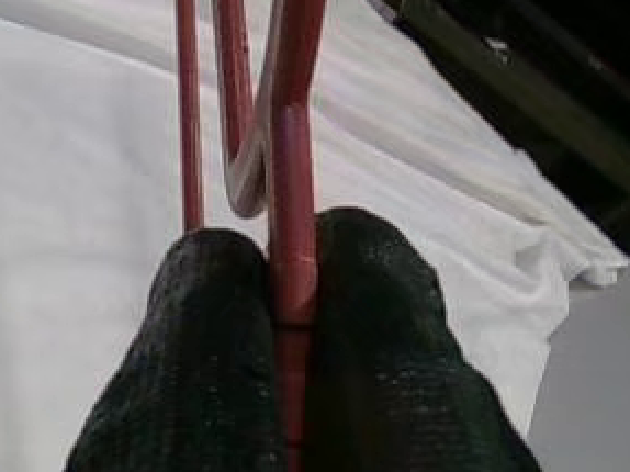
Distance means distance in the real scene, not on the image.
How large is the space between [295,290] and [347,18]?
1.855ft

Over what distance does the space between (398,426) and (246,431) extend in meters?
0.011

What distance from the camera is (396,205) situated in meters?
0.435

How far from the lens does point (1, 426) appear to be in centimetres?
19.6

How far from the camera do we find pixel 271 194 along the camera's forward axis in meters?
0.090

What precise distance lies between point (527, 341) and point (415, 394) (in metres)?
0.384

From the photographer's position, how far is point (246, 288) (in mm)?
79

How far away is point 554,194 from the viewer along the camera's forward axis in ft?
2.190

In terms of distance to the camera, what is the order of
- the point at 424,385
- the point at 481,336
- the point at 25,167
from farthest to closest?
the point at 481,336
the point at 25,167
the point at 424,385

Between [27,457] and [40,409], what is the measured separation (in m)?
0.015

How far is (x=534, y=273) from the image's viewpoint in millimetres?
504

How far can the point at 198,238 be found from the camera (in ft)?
0.279

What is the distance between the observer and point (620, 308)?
1.934ft

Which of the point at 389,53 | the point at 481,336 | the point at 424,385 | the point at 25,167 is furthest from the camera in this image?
the point at 389,53

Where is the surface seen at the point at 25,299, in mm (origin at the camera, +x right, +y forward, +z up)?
(-77, 228, -17)

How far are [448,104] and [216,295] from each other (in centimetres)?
58.6

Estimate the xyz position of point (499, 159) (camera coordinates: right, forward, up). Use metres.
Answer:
(0.123, 0.619, 0.053)

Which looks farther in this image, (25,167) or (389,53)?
(389,53)

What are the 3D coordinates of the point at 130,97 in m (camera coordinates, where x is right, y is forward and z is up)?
(-0.072, 0.339, 0.054)

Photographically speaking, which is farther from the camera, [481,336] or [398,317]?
[481,336]

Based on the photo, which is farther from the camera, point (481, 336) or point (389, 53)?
point (389, 53)

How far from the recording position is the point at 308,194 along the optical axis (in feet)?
0.294
